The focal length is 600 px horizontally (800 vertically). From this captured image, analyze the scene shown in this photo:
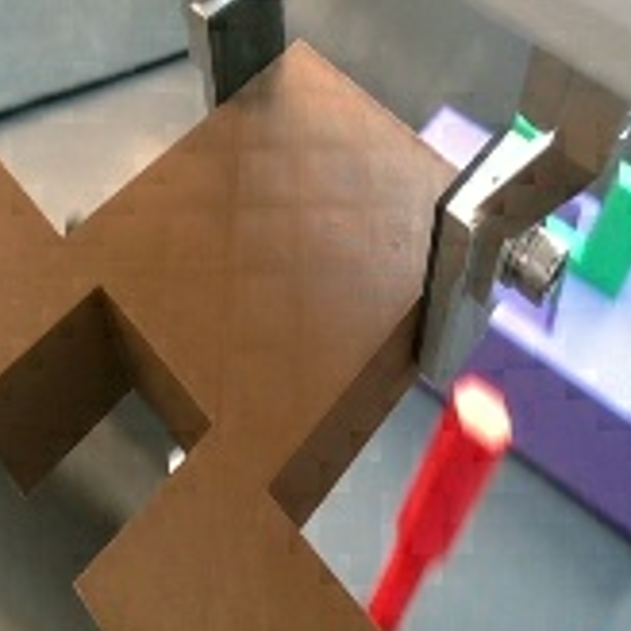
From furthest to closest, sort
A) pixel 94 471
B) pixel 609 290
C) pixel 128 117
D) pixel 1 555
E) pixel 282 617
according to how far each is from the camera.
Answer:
pixel 128 117, pixel 609 290, pixel 94 471, pixel 1 555, pixel 282 617

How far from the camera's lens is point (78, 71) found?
18.54 inches

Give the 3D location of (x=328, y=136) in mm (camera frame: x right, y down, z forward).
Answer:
(3, -32, 144)

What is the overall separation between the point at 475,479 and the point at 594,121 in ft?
0.42

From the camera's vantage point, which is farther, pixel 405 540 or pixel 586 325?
pixel 586 325

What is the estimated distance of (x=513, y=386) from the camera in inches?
13.65

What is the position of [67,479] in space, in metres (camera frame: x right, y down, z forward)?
(-0.109, 0.054, 0.258)

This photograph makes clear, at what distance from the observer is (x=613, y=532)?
34.6 cm

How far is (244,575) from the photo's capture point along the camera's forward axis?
98mm

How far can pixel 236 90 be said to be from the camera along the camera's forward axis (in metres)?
0.16

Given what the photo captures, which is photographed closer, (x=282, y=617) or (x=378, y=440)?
(x=282, y=617)

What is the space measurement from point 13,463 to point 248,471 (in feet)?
0.20

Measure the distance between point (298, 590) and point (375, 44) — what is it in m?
0.59

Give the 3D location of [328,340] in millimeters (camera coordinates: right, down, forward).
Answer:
(3, 4, 119)

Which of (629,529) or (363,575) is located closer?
(363,575)

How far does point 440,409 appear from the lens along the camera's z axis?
0.37 metres

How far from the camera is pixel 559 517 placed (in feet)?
1.11

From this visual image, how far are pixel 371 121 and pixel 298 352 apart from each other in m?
0.05

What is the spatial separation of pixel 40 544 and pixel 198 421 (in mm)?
159

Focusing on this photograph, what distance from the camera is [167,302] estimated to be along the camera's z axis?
0.12 meters

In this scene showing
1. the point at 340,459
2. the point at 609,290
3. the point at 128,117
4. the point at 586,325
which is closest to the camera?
the point at 340,459

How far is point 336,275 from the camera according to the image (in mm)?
126

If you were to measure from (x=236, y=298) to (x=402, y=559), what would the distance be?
0.476 feet
